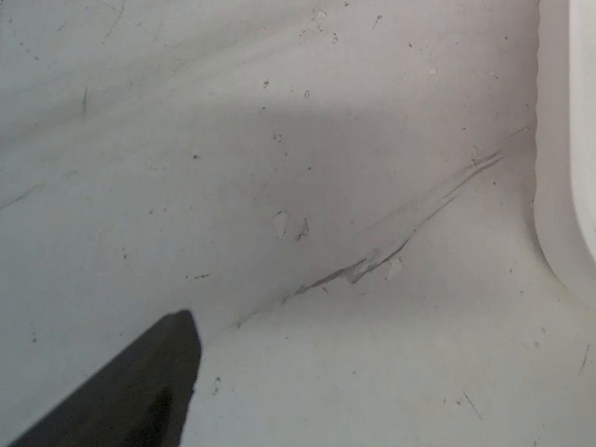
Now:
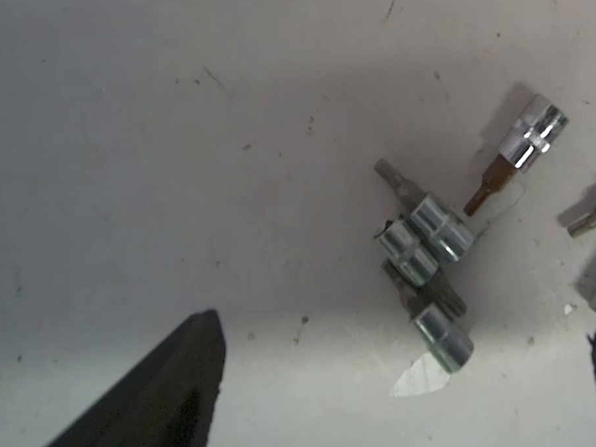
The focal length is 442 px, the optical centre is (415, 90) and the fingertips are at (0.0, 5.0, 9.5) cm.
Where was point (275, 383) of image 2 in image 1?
out of view
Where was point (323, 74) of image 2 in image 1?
[542, 408]
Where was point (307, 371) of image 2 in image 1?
out of view
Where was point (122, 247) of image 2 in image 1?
out of view
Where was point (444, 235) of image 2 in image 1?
out of view
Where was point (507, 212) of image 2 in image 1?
out of view
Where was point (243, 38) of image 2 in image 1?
[490, 372]
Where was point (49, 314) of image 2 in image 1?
out of view
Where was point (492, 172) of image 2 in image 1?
out of view
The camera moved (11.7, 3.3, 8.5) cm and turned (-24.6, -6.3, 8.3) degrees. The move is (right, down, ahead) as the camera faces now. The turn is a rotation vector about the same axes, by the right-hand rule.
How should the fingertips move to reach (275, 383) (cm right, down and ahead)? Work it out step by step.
Same point in image 1: out of view, so can't triangulate
Depth ≈ 13.2 cm
Right of the camera ≈ -4.2 cm
Down from the camera ≈ 8.2 cm
From the fingertips = (right, down, depth) - fingertips = (-4.2, 8.2, 13.2) - (0.0, 5.0, 9.5) = (-4.2, 3.2, 3.7) cm
Would closing now pinch that exact spot? no
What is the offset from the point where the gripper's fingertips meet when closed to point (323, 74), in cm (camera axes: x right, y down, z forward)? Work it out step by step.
Same point in image 1: (542, 408)
Lens distortion: small
Without the rotation = (542, 408) rotated by (24.6, 6.3, -8.3) degrees = (597, 163)
Parallax in x = 597 - 323 = 274 px
Pixels from centre = 597 - 415 = 182 px
Depth = (focal length · move right - pixels from centre · move ahead) / parallax = (442 · 11.7 - 182 · 8.5) / 274 = (5171.4 - 1547) / 274 = 3624.4 / 274 = 13.2 cm
Right of the camera = (x - centre x) · depth / focal length = (323 - 415) · 13.2 / 442 = -2.7 cm
Down from the camera = (y - centre y) · depth / focal length = (74 - 90) · 13.2 / 442 = -0.5 cm
From the fingertips = (right, down, depth) - fingertips = (-2.7, -0.5, 13.2) - (0.0, 5.0, 9.5) = (-2.7, -5.5, 3.7) cm
Would closing now pinch that exact spot? no
